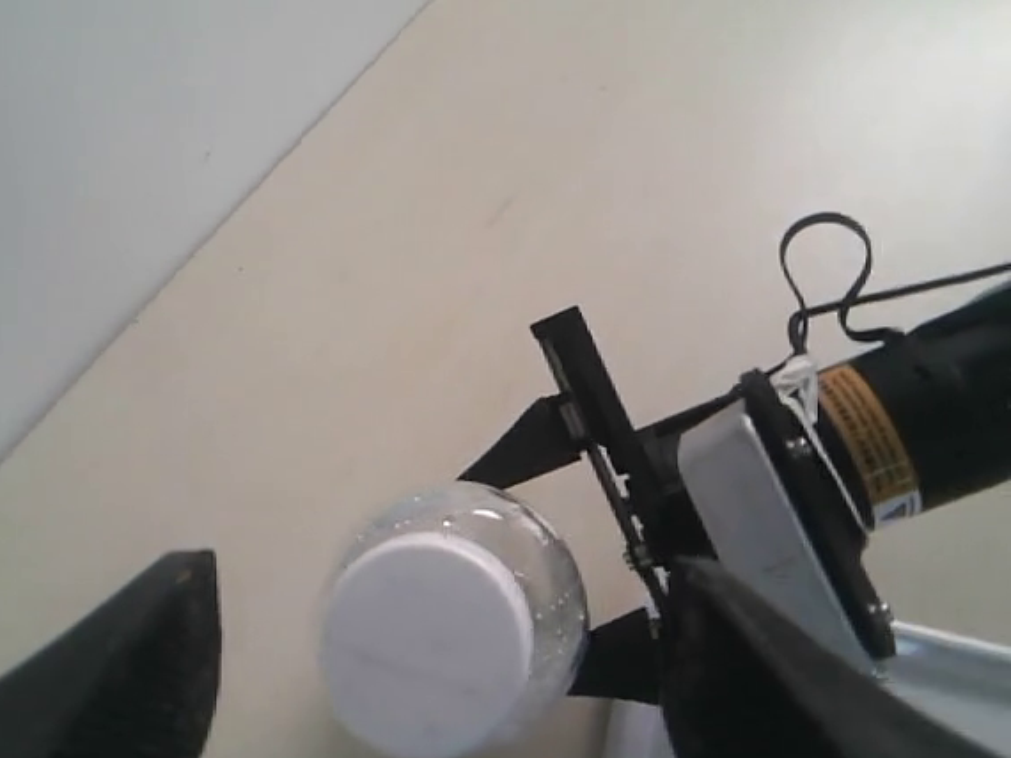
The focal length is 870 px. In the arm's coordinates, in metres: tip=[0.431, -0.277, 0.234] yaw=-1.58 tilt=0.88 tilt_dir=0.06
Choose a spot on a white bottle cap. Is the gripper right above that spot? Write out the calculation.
White bottle cap: at (430, 629)
Going straight down, the gripper lands at: (464, 673)
Error right in the picture: about -0.006 m
Error up in the picture: about 0.007 m
Picture right, in the arm's axes = (cos(yaw), sin(yaw)) = (cos(-1.58), sin(-1.58)) = (-0.009, -1.000)
Picture up, in the arm's axes = (-sin(yaw), cos(yaw)) = (1.000, -0.009)
Move = error right * picture right + error up * picture up = -0.006 * (-0.009, -1.000) + 0.007 * (1.000, -0.009) = (0.007, 0.006) m
Target = tip + move = (0.431, -0.277) + (0.007, 0.006) = (0.438, -0.271) m
Distance to move = sqrt(0.007^2 + 0.006^2) = 0.009 m
Lined up (within 0.02 m)? 0.009 < 0.02, so yes
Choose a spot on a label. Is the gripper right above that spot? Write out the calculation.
Label: at (878, 453)
Going straight down, the gripper lands at: (464, 673)
Error right in the picture: about 0.122 m
Error up in the picture: about 0.084 m
Picture right, in the arm's axes = (cos(yaw), sin(yaw)) = (cos(-1.58), sin(-1.58)) = (-0.009, -1.000)
Picture up, in the arm's axes = (-sin(yaw), cos(yaw)) = (1.000, -0.009)
Move = error right * picture right + error up * picture up = 0.122 * (-0.009, -1.000) + 0.084 * (1.000, -0.009) = (0.083, -0.123) m
Target = tip + move = (0.431, -0.277) + (0.083, -0.123) = (0.514, -0.400) m
Distance to move = sqrt(0.083^2 + (-0.123)^2) = 0.148 m
Lined up (within 0.02 m)? 0.148 >= 0.02, so no
